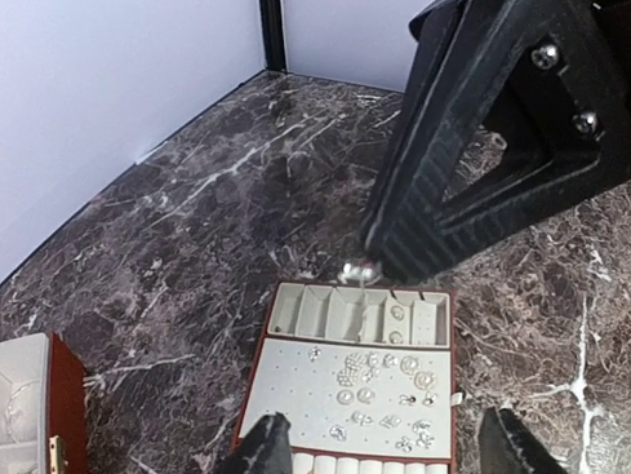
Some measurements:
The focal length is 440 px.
### The wooden jewelry box at (354, 363), relative to the gripper: left side or right side?
Left.

### What forward distance along the approach axis separates the fingertips from the wooden jewelry box at (354, 363)?
Approx. 17.6 cm.

